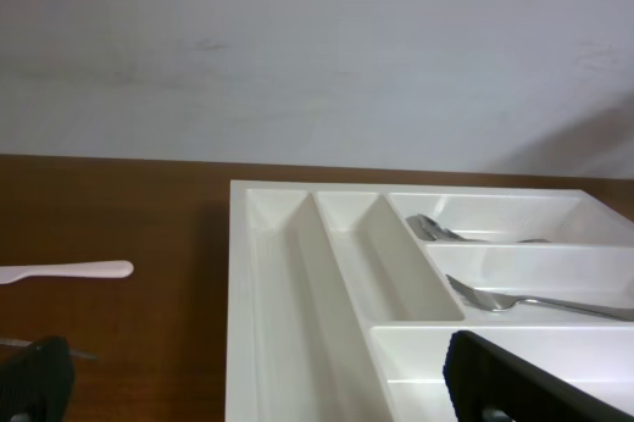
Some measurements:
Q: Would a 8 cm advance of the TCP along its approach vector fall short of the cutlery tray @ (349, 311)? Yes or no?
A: yes
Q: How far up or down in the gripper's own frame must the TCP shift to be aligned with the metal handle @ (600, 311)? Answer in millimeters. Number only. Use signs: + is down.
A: 175
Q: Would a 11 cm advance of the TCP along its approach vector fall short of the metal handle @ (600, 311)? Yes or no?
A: yes
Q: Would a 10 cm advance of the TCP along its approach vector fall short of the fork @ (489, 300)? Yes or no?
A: yes
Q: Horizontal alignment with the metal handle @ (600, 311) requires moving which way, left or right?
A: right
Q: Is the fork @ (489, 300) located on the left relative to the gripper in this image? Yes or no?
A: no
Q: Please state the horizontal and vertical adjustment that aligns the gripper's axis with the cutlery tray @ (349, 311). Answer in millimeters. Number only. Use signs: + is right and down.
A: 66, 124
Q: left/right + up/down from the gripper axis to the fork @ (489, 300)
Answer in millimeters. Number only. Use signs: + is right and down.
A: 218, 168
